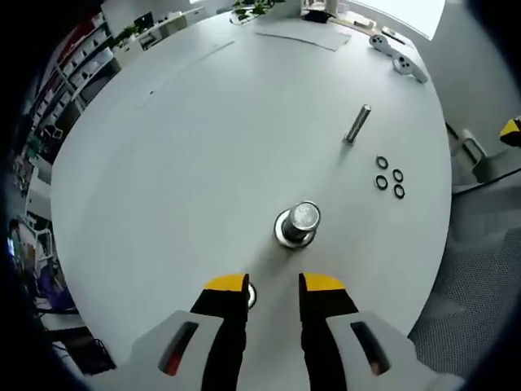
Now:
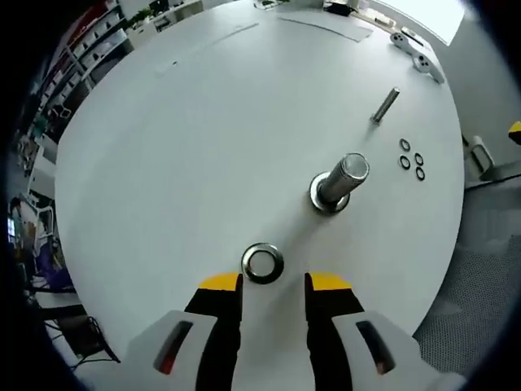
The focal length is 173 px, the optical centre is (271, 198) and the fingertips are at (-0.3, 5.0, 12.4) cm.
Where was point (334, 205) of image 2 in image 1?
[302, 240]
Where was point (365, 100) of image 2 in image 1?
[341, 112]
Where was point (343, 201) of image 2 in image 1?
[309, 236]
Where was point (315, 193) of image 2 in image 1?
[280, 232]
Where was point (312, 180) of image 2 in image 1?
[278, 216]
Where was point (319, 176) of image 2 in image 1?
[284, 213]
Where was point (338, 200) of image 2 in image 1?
[303, 237]
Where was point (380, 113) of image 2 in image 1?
[353, 133]
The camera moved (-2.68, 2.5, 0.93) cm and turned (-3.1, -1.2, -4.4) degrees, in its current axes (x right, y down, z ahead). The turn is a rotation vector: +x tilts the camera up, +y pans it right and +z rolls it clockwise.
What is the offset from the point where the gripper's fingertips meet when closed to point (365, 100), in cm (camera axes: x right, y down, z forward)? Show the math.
In image 1: (341, 112)
Lens distortion: too large to triangulate
Depth ≈ 18.6 cm
Right of the camera ≈ 13.2 cm
Down from the camera ≈ -13.6 cm
Offset = (right, down, depth) - fingertips = (13.2, -13.6, 18.6) - (-0.3, 5.0, 12.4) = (13.5, -18.6, 6.2) cm
Between the fingers? no
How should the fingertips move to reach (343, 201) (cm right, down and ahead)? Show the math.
In image 1: (309, 236)
Lens distortion: too large to triangulate
Depth ≈ 14.3 cm
Right of the camera ≈ 6.4 cm
Down from the camera ≈ 0.3 cm
Offset = (right, down, depth) - fingertips = (6.4, 0.3, 14.3) - (-0.3, 5.0, 12.4) = (6.7, -4.7, 1.9) cm
Between the fingers? no
